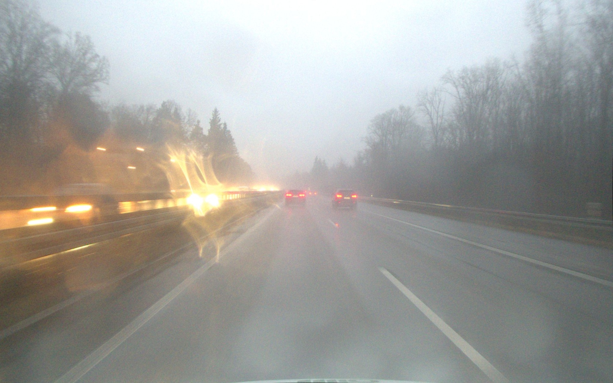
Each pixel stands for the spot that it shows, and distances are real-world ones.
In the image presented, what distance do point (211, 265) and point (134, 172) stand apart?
26.0m

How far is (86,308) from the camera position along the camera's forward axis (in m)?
6.50

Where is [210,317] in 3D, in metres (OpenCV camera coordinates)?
(-1.24, 1.50, 6.30)

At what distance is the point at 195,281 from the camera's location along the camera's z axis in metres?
8.64

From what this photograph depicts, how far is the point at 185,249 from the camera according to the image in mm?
12091

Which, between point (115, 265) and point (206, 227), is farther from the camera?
point (206, 227)

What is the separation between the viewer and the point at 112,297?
7383mm

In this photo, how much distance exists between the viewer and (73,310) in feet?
20.6

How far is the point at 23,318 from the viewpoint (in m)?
5.49

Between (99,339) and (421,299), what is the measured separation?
4.40 m

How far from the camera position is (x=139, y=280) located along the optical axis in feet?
29.1

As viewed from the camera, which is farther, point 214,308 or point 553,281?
point 553,281

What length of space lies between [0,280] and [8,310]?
216cm

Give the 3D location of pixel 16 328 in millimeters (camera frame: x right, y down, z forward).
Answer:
(-2963, 1342, 5175)

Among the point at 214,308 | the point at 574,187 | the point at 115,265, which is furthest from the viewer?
the point at 574,187

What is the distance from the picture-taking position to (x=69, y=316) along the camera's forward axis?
606 centimetres

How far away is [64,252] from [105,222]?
2.05 m

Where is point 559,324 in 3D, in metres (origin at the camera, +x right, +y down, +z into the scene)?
(2.88, 1.50, 5.99)

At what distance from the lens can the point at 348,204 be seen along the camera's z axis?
42028 millimetres

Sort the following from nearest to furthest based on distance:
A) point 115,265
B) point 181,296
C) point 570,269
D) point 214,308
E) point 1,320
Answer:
point 1,320
point 214,308
point 181,296
point 115,265
point 570,269

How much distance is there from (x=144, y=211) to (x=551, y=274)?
8975mm

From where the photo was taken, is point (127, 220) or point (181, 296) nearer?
point (181, 296)

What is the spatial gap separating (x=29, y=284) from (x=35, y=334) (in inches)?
90.5
